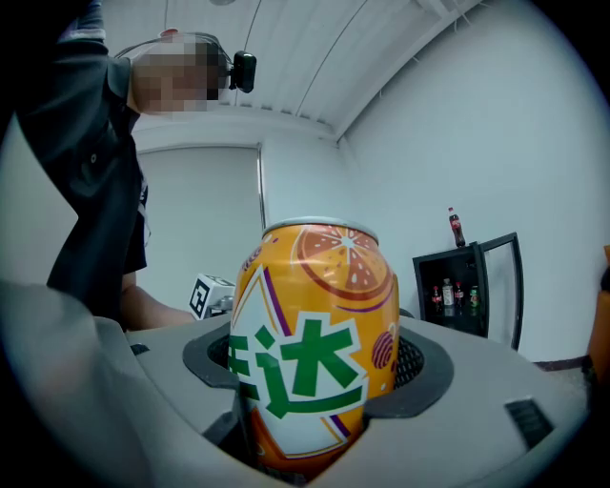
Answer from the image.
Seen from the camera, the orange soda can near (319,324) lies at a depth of 0.05 m.
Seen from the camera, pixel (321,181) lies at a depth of 1.44 m.
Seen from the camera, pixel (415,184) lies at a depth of 1.01 m.
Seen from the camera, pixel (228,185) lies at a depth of 1.22 m.
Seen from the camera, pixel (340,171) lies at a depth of 1.61 m.
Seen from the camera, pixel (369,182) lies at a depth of 1.43 m.
